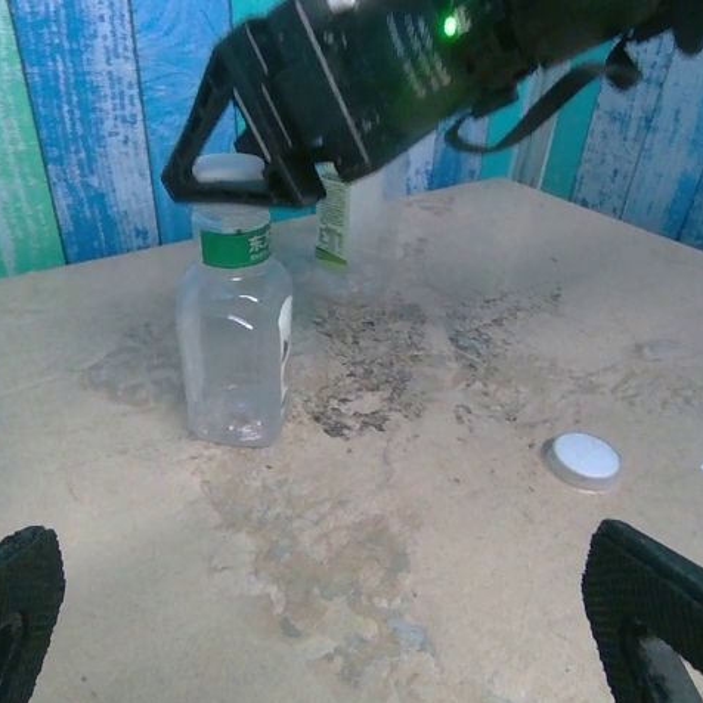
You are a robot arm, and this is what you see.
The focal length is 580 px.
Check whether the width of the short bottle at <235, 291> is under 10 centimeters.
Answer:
Yes
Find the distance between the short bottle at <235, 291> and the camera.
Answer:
The short bottle at <235, 291> has a depth from the camera of 29.4 centimeters.
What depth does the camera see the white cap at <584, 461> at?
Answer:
The estimated depth of the white cap at <584, 461> from the camera is 33.4 centimeters.
